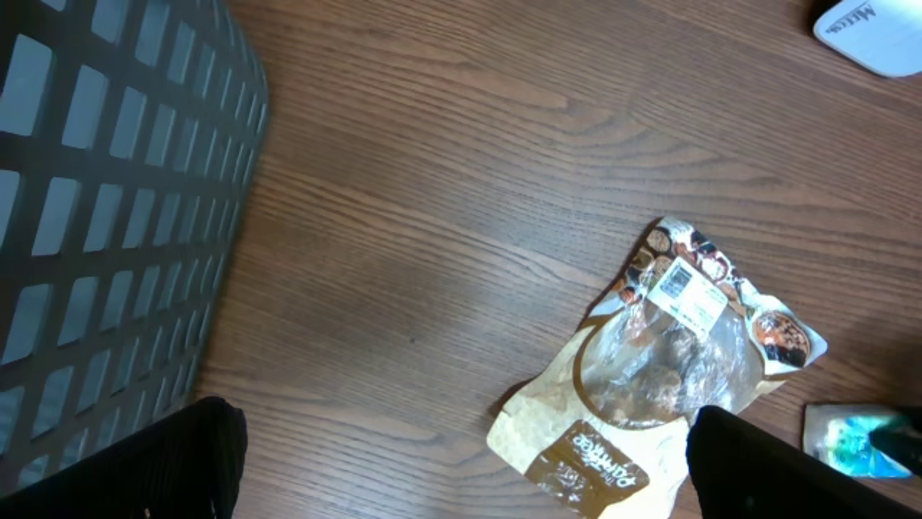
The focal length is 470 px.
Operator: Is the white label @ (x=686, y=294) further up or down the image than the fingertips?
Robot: Up.
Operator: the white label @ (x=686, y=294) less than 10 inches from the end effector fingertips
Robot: No.
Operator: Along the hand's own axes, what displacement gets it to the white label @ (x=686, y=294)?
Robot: Right by 6.6 inches, down by 4.1 inches and forward by 9.1 inches.
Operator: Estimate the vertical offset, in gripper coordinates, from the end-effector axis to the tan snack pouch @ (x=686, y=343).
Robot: Down by 5.3 inches.
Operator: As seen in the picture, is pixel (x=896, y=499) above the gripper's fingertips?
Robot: No.
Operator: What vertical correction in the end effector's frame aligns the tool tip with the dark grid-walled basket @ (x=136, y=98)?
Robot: Up by 1.9 inches.
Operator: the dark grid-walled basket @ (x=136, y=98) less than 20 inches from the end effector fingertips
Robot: Yes.
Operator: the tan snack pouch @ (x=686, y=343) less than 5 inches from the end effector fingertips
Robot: No.
